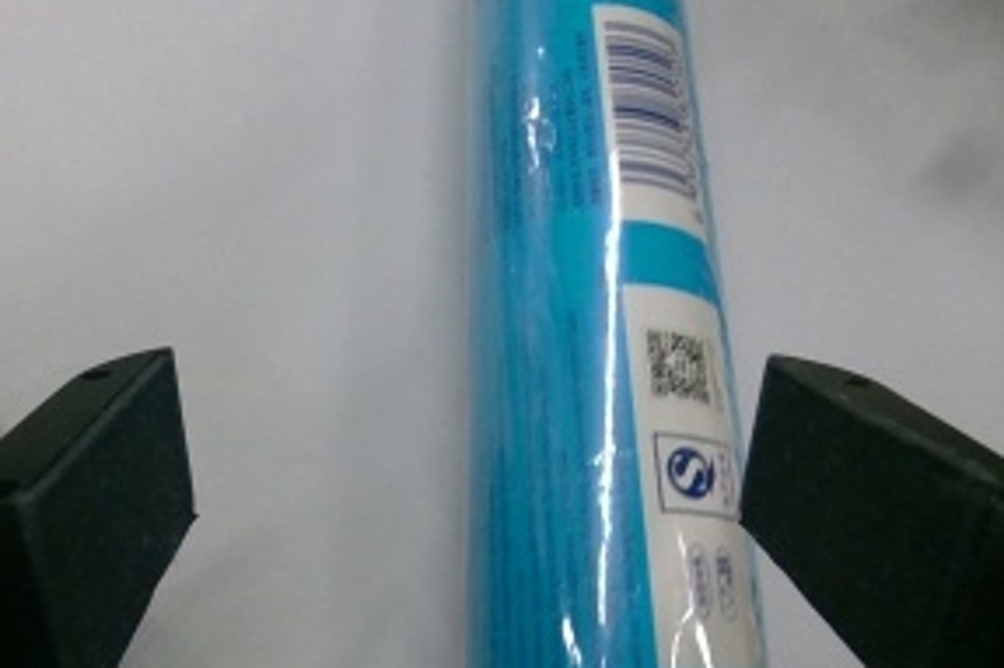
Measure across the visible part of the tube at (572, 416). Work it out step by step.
Actual span ≈ 5.2 cm
Opposite edges: (474, 416), (732, 416)
Apparent span = 732 − 474 = 258 px
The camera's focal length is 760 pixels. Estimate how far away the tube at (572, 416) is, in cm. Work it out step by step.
Distance = focal length × actual span / apparent span = 760 × 5.2 / 258 = 15.3 cm
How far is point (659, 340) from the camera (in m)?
0.15
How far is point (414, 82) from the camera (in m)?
0.24
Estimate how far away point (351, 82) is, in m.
0.24
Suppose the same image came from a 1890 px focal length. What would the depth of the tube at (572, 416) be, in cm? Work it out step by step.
Distance = focal length × actual span / apparent span = 1890 × 5.2 / 258 = 38.1 cm
